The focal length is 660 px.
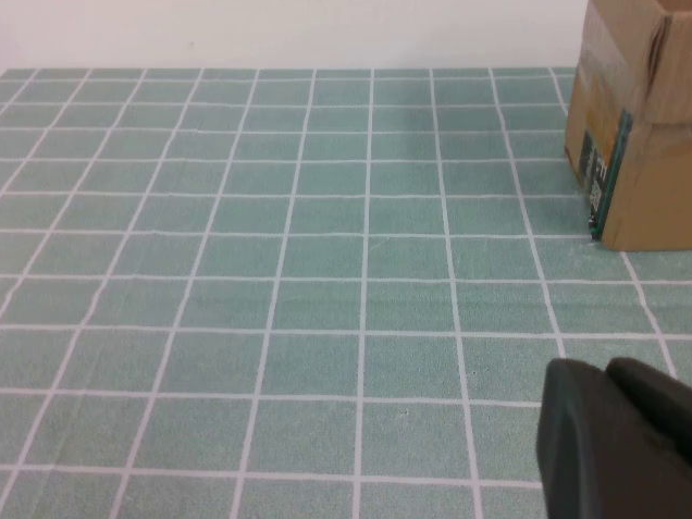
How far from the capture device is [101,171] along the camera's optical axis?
465mm

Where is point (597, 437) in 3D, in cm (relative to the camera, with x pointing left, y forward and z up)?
(-3.1, 8.1, -2.2)

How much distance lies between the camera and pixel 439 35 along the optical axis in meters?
0.562

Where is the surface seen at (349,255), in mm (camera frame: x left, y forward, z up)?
(-2, 386, 3)

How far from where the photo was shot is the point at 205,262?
0.385m

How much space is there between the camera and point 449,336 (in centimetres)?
33.3

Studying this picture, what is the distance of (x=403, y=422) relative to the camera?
29.4 centimetres

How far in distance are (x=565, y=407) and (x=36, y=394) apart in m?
0.285

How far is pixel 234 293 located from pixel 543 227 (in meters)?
0.187

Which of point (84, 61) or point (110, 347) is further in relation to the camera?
point (84, 61)

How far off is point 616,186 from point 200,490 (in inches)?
10.28

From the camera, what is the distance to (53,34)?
58.4 cm

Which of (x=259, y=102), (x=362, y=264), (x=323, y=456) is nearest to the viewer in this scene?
(x=323, y=456)

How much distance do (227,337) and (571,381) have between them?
25.7 centimetres

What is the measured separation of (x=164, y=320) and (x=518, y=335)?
0.183 m

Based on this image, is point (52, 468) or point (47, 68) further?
point (47, 68)

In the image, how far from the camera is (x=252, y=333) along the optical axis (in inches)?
13.36

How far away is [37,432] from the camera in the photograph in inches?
11.72

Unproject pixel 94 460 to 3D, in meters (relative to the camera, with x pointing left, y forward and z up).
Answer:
(0.109, 0.285, -0.087)

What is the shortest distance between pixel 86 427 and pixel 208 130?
0.271 metres

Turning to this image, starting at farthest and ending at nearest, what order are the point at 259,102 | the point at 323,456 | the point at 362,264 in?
the point at 259,102
the point at 362,264
the point at 323,456

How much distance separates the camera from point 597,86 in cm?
40.4

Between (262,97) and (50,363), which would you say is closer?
(50,363)
